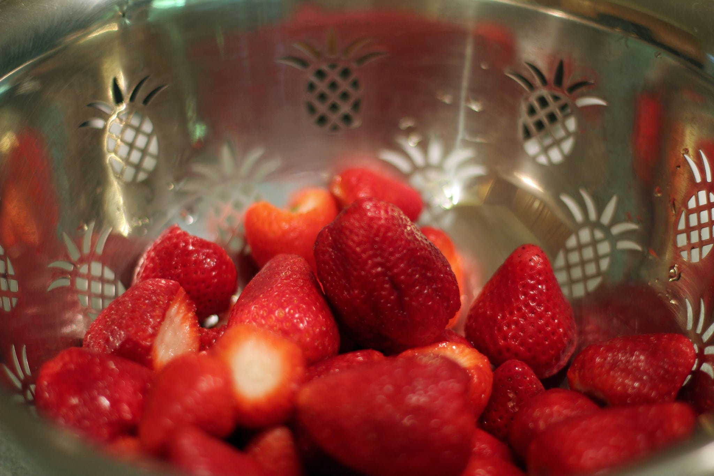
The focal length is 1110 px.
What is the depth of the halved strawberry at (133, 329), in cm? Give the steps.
Opposite edges: (83, 339), (199, 339)
Physical size ≈ 3.1 cm
Apparent size = 199 - 83 = 116 px
Distance = focal length · physical size / apparent size = 1110 · 3.1 / 116 = 29.7 cm
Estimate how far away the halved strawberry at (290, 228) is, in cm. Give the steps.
Opposite edges: (244, 215), (337, 215)
Physical size ≈ 2.9 cm
Apparent size = 337 - 244 = 93 px
Distance = focal length · physical size / apparent size = 1110 · 2.9 / 93 = 34.6 cm
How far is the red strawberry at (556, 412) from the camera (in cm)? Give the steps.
Opposite edges: (510, 445), (584, 395)
Physical size ≈ 2.3 cm
Apparent size = √((584 - 510)² + (445 - 395)²) = 89 px
Distance = focal length · physical size / apparent size = 1110 · 2.3 / 89 = 28.7 cm
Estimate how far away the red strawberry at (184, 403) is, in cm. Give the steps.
Opposite edges: (210, 354), (151, 452)
Physical size ≈ 2.7 cm
Apparent size = √((210 - 151)² + (452 - 354)²) = 114 px
Distance = focal length · physical size / apparent size = 1110 · 2.7 / 114 = 26.3 cm
